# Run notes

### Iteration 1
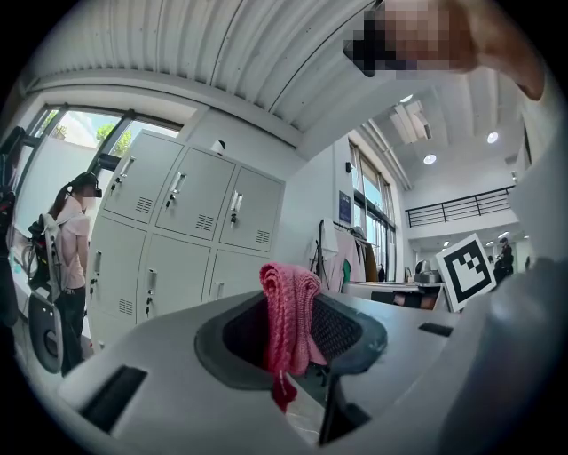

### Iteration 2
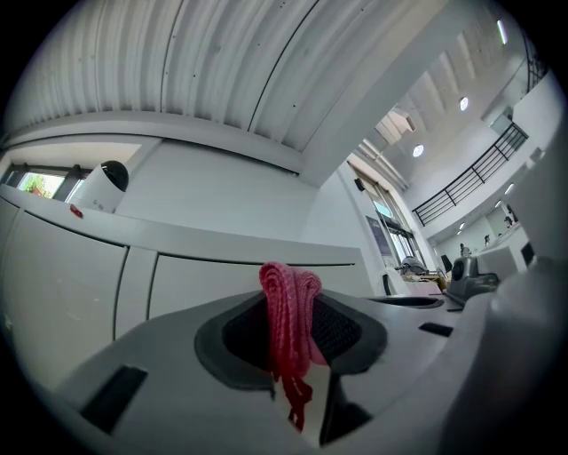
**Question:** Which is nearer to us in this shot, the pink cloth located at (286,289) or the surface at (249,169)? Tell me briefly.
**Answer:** The pink cloth located at (286,289) is closest.

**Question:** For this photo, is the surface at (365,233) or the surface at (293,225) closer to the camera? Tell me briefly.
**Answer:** the surface at (293,225)

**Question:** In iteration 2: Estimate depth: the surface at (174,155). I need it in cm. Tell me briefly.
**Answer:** Roughly 64.0 cm.

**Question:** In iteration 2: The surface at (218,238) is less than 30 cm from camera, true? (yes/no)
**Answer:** yes

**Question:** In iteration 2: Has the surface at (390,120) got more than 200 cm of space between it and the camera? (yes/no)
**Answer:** yes

